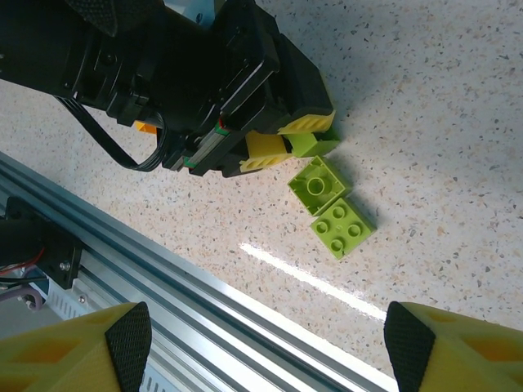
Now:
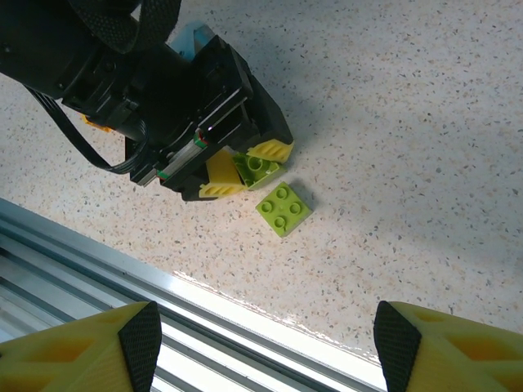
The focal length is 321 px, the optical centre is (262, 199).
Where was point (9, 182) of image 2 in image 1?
[84, 183]
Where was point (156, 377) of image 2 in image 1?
[217, 379]
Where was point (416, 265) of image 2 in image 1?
[509, 305]
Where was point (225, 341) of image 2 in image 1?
[281, 355]
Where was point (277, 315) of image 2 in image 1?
[335, 339]
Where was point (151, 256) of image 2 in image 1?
[208, 263]
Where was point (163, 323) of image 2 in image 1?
[222, 330]
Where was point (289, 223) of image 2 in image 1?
[348, 246]
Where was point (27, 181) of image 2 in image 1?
[97, 183]
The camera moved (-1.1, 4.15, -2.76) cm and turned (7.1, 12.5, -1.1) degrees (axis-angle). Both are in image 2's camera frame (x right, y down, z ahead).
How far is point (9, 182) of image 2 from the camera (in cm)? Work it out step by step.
Same point in image 1: (84, 183)
Lens distortion: small
Corrected for the turn = (84, 183) rotated by (-7.1, -12.5, 1.1) degrees = (-22, 219)
Parallax in y = 219 − 182 = 37 px
Pixels from centre = 219 − 199 = 20 px
Depth = (focal length × move down − pixels from centre × move ahead) ÷ parallax = (321 × 4.15 − 20 × (-2.76)) ÷ 37 = (1332.15 − (-55.2)) ÷ 37 = 1387.35 ÷ 37 = 37.5 cm
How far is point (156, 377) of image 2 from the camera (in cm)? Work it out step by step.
Same point in image 1: (217, 379)
Lens distortion: small
Corrected for the turn = (217, 379) rotated by (-7.1, -12.5, 1.1) degrees = (130, 447)
Parallax in y = 447 − 377 = 70 px
Pixels from centre = 447 − 199 = 248 px
Depth = (focal length × move down − pixels from centre × move ahead) ÷ parallax = (321 × 4.15 − 248 × (-2.76)) ÷ 70 = (1332.15 − (-684.48)) ÷ 70 = 2016.63 ÷ 70 = 28.8 cm
